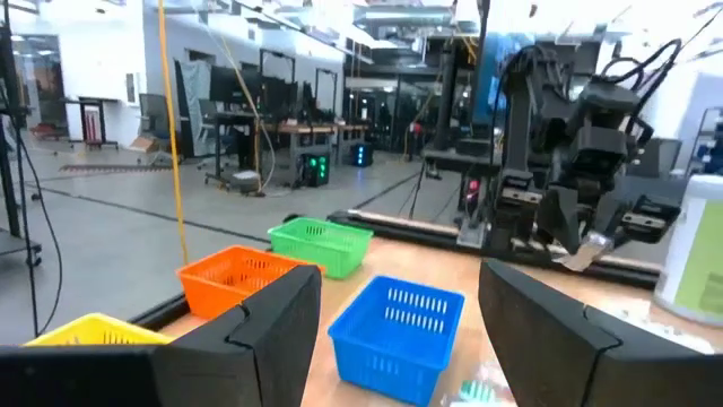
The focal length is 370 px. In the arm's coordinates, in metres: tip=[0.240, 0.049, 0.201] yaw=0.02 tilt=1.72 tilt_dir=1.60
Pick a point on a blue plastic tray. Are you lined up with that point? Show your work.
Blue plastic tray: at (392, 332)
Spot straight below the gripper: below the picture
Offset right in the picture ~ 0.039 m
Offset up in the picture ~ 0.302 m
Picture right, in the arm's axes = (cos(yaw), sin(yaw)) = (cos(0.02), sin(0.02)) = (1.000, 0.020)
Picture up, in the arm's axes = (-sin(yaw), cos(yaw)) = (-0.020, 1.000)
Move = offset right * picture right + offset up * picture up = 0.039 * (1.000, 0.020) + 0.302 * (-0.020, 1.000) = (0.033, 0.303) m
Target = tip + move = (0.240, 0.049) + (0.033, 0.303) = (0.273, 0.352) m
Length of the move = sqrt(0.033**2 + 0.303**2) = 0.305 m
Lined up (within 0.02 m)? 0.305 >= 0.02, so no
